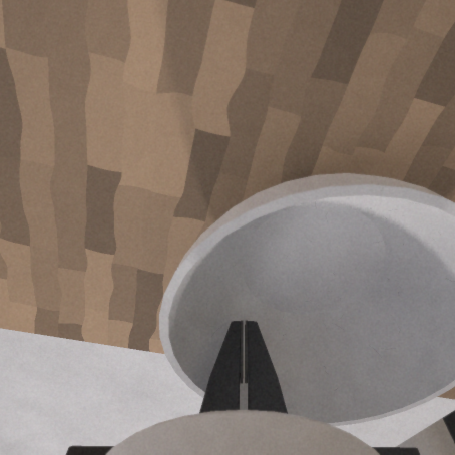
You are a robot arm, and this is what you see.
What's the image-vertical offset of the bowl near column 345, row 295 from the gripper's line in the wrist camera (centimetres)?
up 0.3 cm
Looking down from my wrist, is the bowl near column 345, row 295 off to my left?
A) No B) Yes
A
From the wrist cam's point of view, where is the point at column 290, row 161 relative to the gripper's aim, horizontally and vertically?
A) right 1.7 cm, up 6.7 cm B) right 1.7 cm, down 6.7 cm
A
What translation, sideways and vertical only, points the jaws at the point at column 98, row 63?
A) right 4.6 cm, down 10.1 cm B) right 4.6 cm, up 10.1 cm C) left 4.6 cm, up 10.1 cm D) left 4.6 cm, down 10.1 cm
C
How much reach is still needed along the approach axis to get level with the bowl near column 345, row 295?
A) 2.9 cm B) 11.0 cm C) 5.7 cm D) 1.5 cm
D
